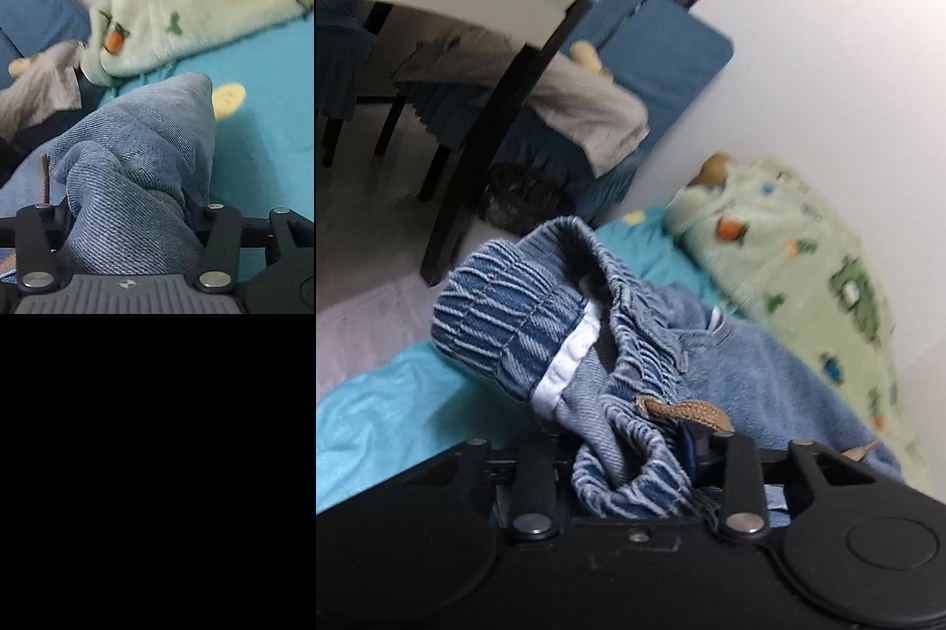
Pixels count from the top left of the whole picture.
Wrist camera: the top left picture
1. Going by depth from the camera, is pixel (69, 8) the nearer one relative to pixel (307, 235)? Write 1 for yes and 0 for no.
0
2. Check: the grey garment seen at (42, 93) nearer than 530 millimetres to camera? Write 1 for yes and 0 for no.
0
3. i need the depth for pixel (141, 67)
513 millimetres from the camera.
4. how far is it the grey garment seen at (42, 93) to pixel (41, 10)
That's roughly 435 millimetres.
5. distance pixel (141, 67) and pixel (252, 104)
276 millimetres
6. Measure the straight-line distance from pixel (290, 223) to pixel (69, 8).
1120 millimetres or so.
